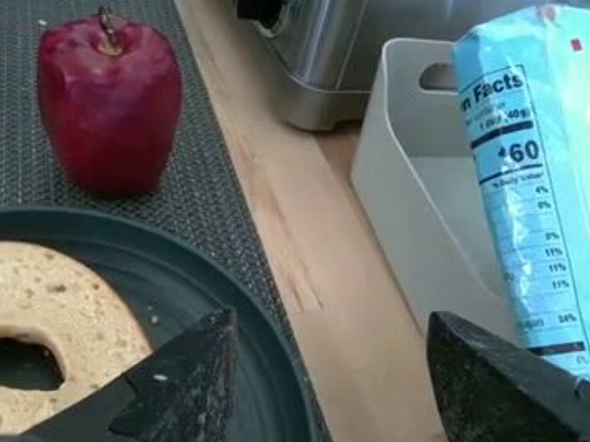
Need to know the nearer one: point x=529, y=369 or point x=60, y=401. Answer in a sentence.
=> For point x=529, y=369 versus point x=60, y=401, closer to the camera is point x=529, y=369.
How far from the camera would you say point x=372, y=113 is? Roughly is fine. Answer in a sentence.
=> The depth of point x=372, y=113 is 295 mm.
How far from the camera would you say point x=587, y=123 is? Roughly is fine. Answer in a sentence.
=> Point x=587, y=123 has a depth from the camera of 157 mm.
Find the distance between point x=261, y=179 and the camera. Roughly is fine. Answer in a sentence.
=> In this image, the depth of point x=261, y=179 is roughly 311 mm.
Camera distance of point x=52, y=163? Roughly is fine. Answer in a sentence.
=> Measured from the camera, point x=52, y=163 is 280 mm away.
How much distance separates the camera from point x=264, y=197? Roughly is fine. Answer in a sentence.
=> In camera coordinates, point x=264, y=197 has a depth of 301 mm.
Any idea how far point x=261, y=179 is from point x=60, y=401? Roughly is fine. Answer in a sentence.
=> The 3D distance between point x=261, y=179 and point x=60, y=401 comes to 173 mm.
Compute the norm of the vector from point x=372, y=113 to point x=529, y=369. Roughly is fine. Answer in a sentence.
=> The Euclidean distance from point x=372, y=113 to point x=529, y=369 measures 232 mm.
